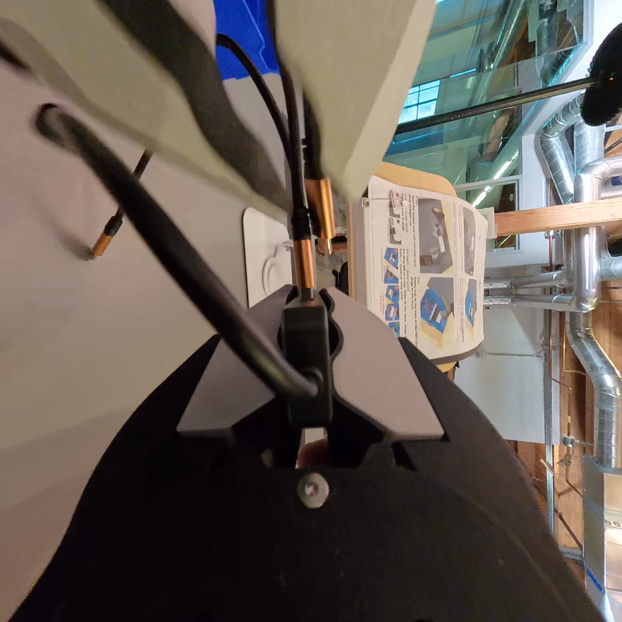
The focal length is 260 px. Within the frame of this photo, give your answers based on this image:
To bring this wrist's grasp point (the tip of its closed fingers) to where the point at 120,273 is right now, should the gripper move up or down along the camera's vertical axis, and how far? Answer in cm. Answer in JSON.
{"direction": "up", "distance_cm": 2.1}

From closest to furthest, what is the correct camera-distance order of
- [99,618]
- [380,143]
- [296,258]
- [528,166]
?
[99,618], [380,143], [296,258], [528,166]

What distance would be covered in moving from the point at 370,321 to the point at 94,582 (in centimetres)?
9.1

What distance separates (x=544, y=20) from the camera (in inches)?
132.08

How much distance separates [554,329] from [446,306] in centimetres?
447.7

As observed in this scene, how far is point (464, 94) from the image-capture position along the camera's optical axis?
15.267 ft

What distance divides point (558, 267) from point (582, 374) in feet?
4.745

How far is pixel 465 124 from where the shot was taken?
4.624 metres

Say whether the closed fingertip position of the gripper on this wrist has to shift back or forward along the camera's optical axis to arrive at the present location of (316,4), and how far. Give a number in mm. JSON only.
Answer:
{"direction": "back", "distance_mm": 109}

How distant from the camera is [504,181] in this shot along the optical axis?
3457 millimetres

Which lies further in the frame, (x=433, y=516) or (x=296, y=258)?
(x=296, y=258)

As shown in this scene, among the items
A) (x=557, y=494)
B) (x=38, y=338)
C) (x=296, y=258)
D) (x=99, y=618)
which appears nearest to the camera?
(x=99, y=618)

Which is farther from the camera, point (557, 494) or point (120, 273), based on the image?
point (557, 494)

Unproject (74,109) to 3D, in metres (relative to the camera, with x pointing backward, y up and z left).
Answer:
(-0.189, 0.146, 0.171)

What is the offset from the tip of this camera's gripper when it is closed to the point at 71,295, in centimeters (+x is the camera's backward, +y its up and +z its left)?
(-4.1, 0.1, 17.0)

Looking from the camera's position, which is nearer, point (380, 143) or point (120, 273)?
point (380, 143)

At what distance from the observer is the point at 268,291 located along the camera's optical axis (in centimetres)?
44.0

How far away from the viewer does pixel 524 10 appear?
12.689 ft

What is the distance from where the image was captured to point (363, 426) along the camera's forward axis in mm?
66

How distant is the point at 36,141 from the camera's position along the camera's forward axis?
6.65 inches

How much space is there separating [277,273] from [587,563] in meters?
4.599

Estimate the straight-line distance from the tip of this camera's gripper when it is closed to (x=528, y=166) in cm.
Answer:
464.5

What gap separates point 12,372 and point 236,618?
0.206 m

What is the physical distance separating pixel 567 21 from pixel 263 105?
15.683 ft

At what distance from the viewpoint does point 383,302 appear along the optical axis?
395mm

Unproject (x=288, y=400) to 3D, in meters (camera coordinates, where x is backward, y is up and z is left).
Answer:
(-0.060, -0.021, 0.005)

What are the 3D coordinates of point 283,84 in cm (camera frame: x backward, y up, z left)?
(-7.6, 6.6, 0.8)
